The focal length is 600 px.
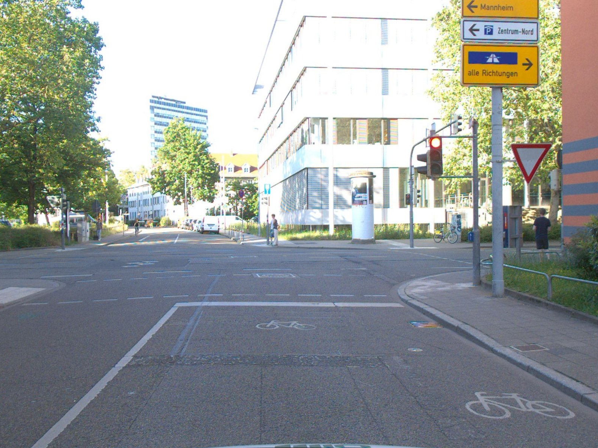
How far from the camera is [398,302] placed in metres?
11.7

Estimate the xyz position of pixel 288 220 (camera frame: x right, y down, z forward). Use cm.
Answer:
(-103, -29, 5802)

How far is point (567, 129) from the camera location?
56.5ft

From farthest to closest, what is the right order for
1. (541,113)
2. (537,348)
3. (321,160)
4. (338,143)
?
1. (338,143)
2. (321,160)
3. (541,113)
4. (537,348)

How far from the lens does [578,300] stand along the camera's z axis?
31.2 ft

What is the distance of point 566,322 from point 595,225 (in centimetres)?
196

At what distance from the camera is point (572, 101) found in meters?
17.0

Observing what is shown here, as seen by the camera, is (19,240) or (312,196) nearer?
(19,240)

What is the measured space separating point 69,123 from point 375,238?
20242mm

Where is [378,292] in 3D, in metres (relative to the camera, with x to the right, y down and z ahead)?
(1.73, 1.43, 13.23)

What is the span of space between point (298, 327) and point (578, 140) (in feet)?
38.1

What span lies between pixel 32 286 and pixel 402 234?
94.8 ft

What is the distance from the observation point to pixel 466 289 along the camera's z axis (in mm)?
12837

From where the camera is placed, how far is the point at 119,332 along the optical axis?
28.2 ft

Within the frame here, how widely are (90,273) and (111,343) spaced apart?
1122cm

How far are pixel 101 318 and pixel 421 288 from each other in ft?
23.2

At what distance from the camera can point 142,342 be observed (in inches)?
303

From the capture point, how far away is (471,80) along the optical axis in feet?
36.6

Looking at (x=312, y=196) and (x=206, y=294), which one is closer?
(x=206, y=294)

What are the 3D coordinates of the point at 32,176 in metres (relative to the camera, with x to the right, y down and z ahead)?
(-19.03, -3.24, 42.87)

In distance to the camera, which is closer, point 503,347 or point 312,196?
point 503,347

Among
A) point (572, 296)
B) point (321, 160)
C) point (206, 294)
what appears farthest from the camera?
point (321, 160)

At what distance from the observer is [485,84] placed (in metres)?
11.3
